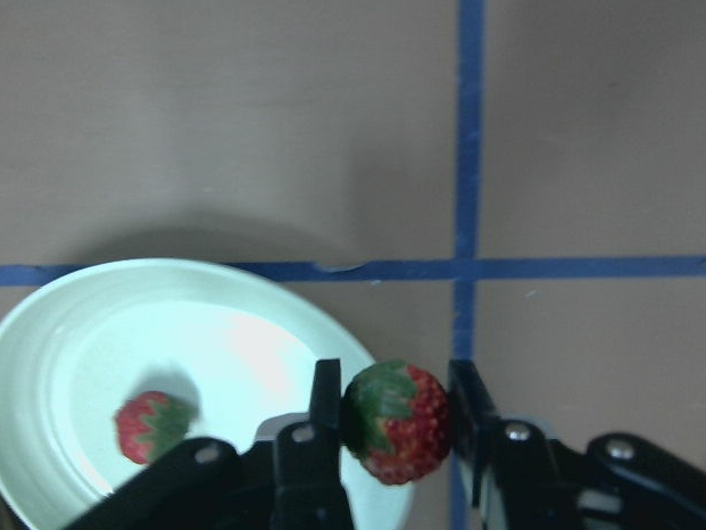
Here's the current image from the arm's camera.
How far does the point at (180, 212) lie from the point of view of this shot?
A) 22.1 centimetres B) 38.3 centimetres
A)
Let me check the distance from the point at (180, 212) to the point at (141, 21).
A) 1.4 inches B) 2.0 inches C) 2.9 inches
C)
